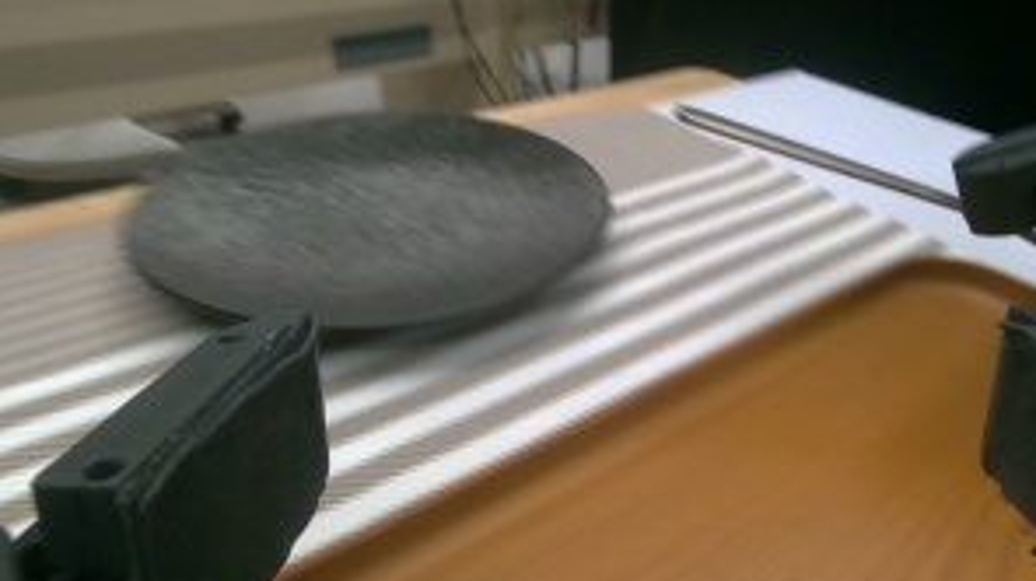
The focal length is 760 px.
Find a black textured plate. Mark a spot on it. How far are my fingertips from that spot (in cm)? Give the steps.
Where the fingertips would meet: at (637, 346), depth ≈ 11.4 cm
Black textured plate: at (372, 218), depth ≈ 35.2 cm
Ahead = object depth - fingertip depth = 35.2 - 11.4 = 23.8 cm
Right of the fingertips ≈ -10.2 cm
Down from the fingertips ≈ -4.3 cm
Distance = sqrt(ahead^2 + right^2 + down^2) = sqrt(23.8^2 + (-10.2)^2 + (-4.3)^2) = 26.2 cm
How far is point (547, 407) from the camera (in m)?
0.260
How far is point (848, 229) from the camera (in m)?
0.386
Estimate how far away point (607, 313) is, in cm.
31.0
